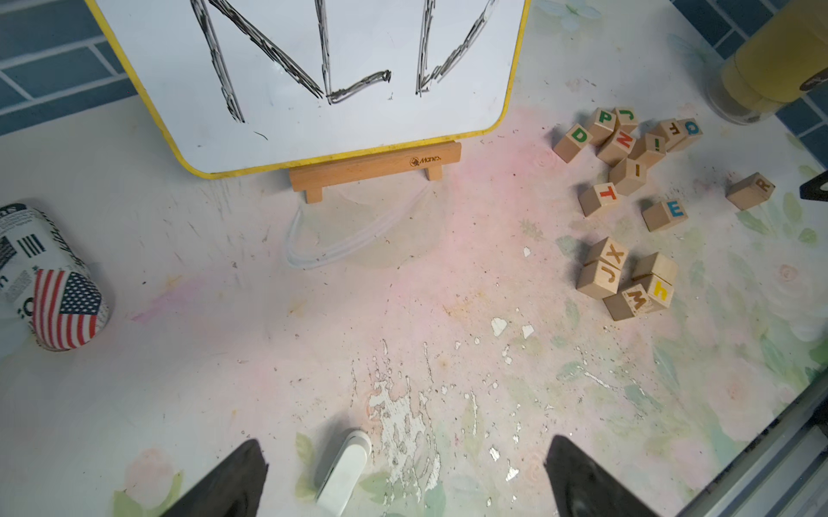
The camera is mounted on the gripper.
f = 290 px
[request] When the easel is pulled away from the block seen at 665,214, which side of the easel goes first, right or left?
[reply] Left
[request] If a robot sorting these two by position mixed up its rule and ordered them left-to-right instead of right-to-left, which comes first, the easel or the block seen at 665,214?
[reply] The easel
